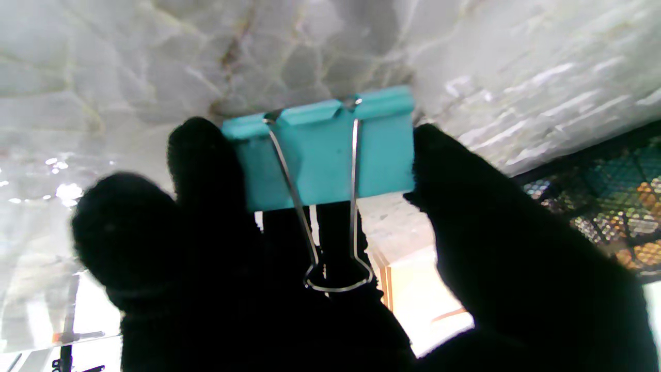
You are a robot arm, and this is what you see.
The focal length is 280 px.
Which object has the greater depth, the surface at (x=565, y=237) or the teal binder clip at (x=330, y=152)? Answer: teal binder clip at (x=330, y=152)
